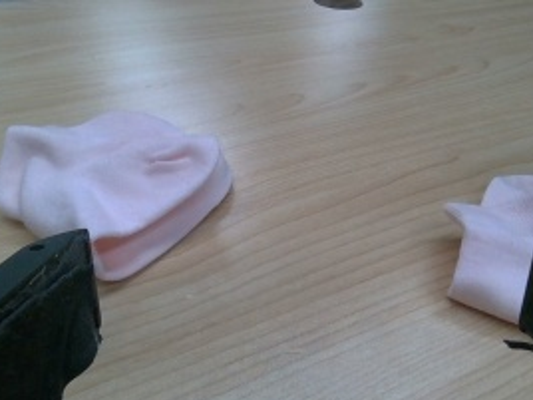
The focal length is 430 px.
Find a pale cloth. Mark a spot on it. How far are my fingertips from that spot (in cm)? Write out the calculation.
Where the fingertips would meet: at (303, 246), depth ≈ 11.2 cm
Pale cloth: at (116, 176), depth ≈ 18.0 cm
Ahead = object depth − fingertip depth = 18.0 − 11.2 = 6.8 cm
Right of the fingertips ≈ -7.2 cm
Down from the fingertips ≈ -2.8 cm
Total distance = √(ahead² + right² + down²) = √(6.8² + (-7.2)² + (-2.8)²) = 10.3 cm
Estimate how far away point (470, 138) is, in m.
0.257
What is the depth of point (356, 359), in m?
0.150
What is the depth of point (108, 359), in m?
0.145
